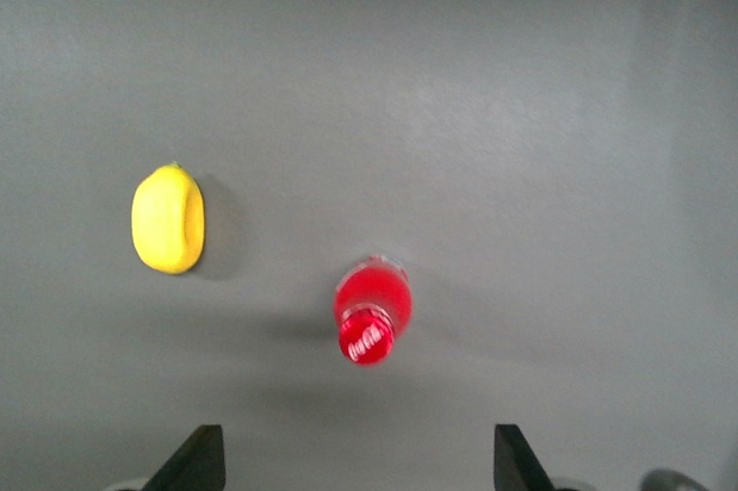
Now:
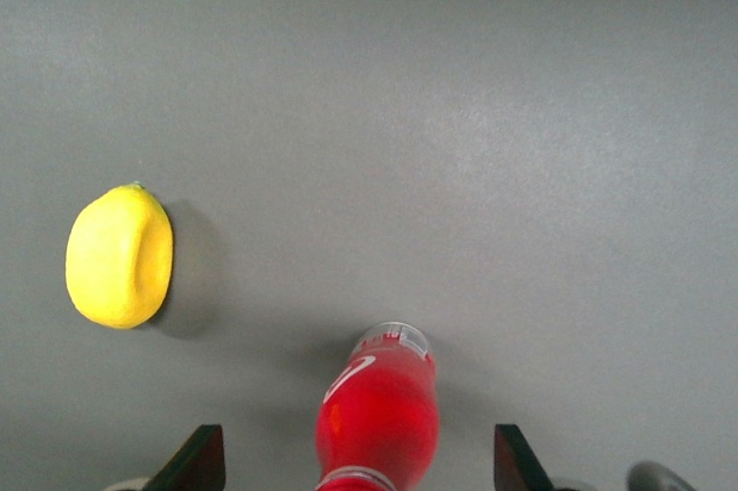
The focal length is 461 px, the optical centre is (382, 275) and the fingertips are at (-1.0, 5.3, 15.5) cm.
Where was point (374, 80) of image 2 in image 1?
[345, 72]
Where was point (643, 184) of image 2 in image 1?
[545, 135]
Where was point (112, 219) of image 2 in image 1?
[164, 191]
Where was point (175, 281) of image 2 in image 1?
[208, 237]
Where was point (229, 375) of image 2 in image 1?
[255, 306]
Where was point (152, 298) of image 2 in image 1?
[194, 249]
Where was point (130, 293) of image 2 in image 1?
[182, 245]
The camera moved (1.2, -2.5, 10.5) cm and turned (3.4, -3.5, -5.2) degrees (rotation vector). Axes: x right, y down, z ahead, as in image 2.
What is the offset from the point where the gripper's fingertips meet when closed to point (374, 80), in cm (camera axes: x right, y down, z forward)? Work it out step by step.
Match in image 1: (345, 72)
Lens distortion: small
Corrected for the turn = (345, 72) rotated by (-3.4, 3.5, 5.2) degrees = (391, 103)
Parallax in y = 103 − 80 = 23 px
Pixels from centre = 103 − 275 = -172 px
Depth = (focal length × move down − pixels from centre × move ahead) / parallax = (461 × (-2.5) − (-172) × 10.5) / 23 = (-1152.5 − (-1806)) / 23 = 653.5 / 23 = 28.4 cm
Right of the camera ≈ -0.5 cm
Down from the camera ≈ -12.2 cm
Offset = (right, down, depth) − fingertips = (-0.5, -12.2, 28.4) − (-1.0, 5.3, 15.5) = (0.5, -17.5, 12.9) cm
Would closing now pinch that exact spot? no
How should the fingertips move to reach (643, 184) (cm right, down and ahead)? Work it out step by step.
Match in image 1: (545, 135)
Lens distortion: small
Corrected for the turn = (545, 135) rotated by (-3.4, 3.5, 5.2) degrees = (586, 178)
Parallax in x = 586 − 643 = -57 px
Pixels from centre = 586 − 382 = 204 px
Depth = (focal length × move right − pixels from centre × move ahead) / parallax = (461 × 1.2 − 204 × 10.5) / (-57) = (553.2 − 2142) / (-57) = -1588.8 / (-57) = 27.9 cm
Right of the camera ≈ 16.0 cm
Down from the camera ≈ -5.6 cm
Offset = (right, down, depth) − fingertips = (16.0, -5.6, 27.9) − (-1.0, 5.3, 15.5) = (17.0, -10.9, 12.4) cm
Would closing now pinch that exact spot? no
